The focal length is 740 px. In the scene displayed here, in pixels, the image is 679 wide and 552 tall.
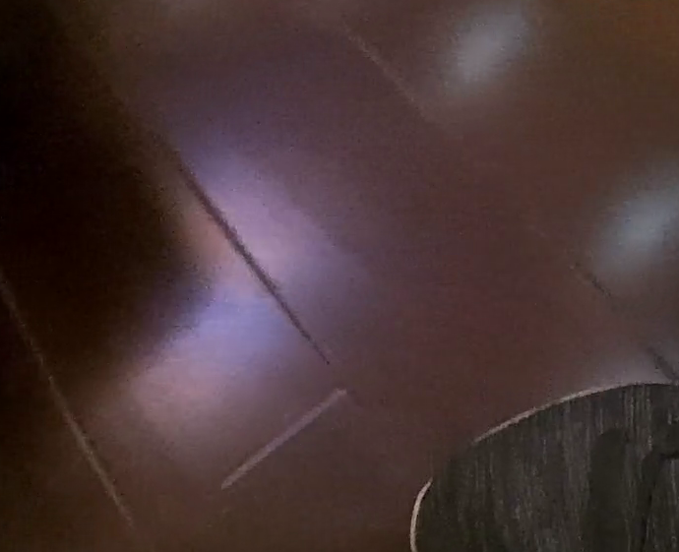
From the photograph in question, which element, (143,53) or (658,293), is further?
(143,53)

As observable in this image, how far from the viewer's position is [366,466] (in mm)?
308

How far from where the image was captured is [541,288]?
1.066ft

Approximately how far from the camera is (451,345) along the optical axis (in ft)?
1.053

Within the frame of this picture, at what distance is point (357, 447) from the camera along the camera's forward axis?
312mm

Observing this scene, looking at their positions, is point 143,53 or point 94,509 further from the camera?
point 143,53

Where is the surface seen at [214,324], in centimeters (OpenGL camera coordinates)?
(-5.9, -2.1, -34.5)

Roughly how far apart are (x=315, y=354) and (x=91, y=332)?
117 millimetres

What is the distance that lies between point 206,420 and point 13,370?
114 millimetres

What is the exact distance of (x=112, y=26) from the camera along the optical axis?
42.5 centimetres

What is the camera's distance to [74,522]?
318 mm

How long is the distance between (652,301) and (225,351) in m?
0.196

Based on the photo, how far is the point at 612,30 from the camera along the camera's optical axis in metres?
0.369

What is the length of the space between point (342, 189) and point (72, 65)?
20.1 cm

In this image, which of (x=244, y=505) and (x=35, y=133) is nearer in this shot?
(x=244, y=505)

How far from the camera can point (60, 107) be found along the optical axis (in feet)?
1.356

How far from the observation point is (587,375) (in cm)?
30.4

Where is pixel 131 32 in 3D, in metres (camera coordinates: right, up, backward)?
(-0.127, 0.149, -0.418)

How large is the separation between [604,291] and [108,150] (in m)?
0.268

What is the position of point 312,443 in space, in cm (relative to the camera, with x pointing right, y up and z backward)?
(-1.2, -7.2, -31.6)

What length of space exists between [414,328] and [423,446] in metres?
0.053
